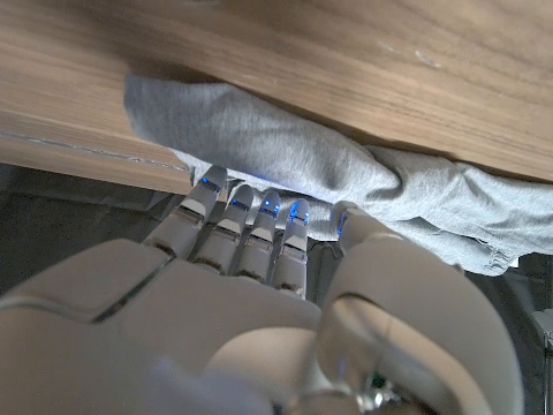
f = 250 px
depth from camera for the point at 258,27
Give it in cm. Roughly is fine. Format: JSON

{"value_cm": 11}

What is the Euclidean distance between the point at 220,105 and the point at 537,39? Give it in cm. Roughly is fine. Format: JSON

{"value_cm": 13}

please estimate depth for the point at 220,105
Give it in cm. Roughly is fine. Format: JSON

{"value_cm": 13}

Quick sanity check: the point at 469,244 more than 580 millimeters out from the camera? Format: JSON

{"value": false}

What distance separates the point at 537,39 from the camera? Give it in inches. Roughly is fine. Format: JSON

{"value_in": 4}

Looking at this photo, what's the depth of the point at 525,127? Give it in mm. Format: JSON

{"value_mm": 148}

